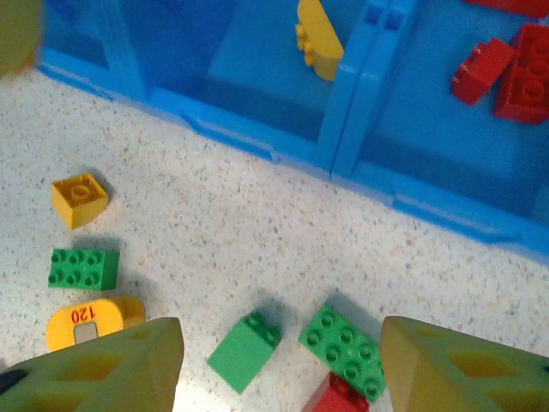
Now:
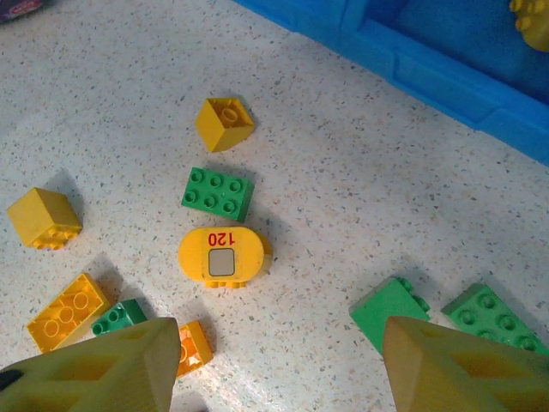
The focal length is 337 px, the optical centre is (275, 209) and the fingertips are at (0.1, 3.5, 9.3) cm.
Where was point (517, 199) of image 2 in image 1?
[348, 216]
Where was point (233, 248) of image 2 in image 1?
[95, 321]
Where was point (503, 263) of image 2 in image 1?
[345, 277]
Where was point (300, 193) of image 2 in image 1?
[161, 250]
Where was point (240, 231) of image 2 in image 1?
[99, 303]
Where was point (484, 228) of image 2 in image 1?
[324, 249]
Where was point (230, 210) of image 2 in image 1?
[91, 283]
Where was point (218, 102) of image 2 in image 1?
[66, 183]
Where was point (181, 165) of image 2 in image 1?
[50, 245]
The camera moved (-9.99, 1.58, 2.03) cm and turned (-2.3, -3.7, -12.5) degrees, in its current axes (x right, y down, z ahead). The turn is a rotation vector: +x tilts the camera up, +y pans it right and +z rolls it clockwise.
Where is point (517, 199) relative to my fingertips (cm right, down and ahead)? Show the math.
Match in image 1: (348, 216)
Lens distortion: small
With the camera's turn undone = (348, 216) rotated by (2.3, 3.7, 12.5) degrees = (369, 221)
Parallax in x = 369 - 517 = -148 px
Pixels from centre = 369 - 275 = 94 px
Depth = (focal length * move right - pixels from centre * move ahead) / parallax = (337 * (-9.99) - 94 * 2.03) / (-148) = (-3366.63 - 190.82) / (-148) = -3557.45 / (-148) = 24.0 cm
Right of the camera ~ 17.4 cm
Down from the camera ~ -0.7 cm
From the fingertips = (right, down, depth) - fingertips = (17.4, -0.7, 24.0) - (0.1, 3.5, 9.3) = (17.3, -4.2, 14.7) cm
Would closing now pinch that exact spot? no
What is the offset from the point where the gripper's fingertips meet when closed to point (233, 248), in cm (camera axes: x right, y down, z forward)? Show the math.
Match in image 1: (95, 321)
Lens distortion: small
With the camera's turn undone = (95, 321) rotated by (2.3, 3.7, 12.5) degrees = (106, 266)
Parallax in x = 106 - 233 = -127 px
Pixels from centre = 106 - 275 = -169 px
Depth = (focal length * move right - pixels from centre * move ahead) / parallax = (337 * (-9.99) - (-169) * 2.03) / (-127) = (-3366.63 - (-343.07)) / (-127) = -3023.56 / (-127) = 23.8 cm
Right of the camera = (x - centre x) * depth / focal length = (233 - 275) * 23.8 / 337 = -3.0 cm
Down from the camera = (y - centre y) * depth / focal length = (248 - 209) * 23.8 / 337 = 2.8 cm
From the fingertips = (right, down, depth) - fingertips = (-3.0, 2.8, 23.8) - (0.1, 3.5, 9.3) = (-3.1, -0.7, 14.5) cm
Would closing now pinch that exact spot? no
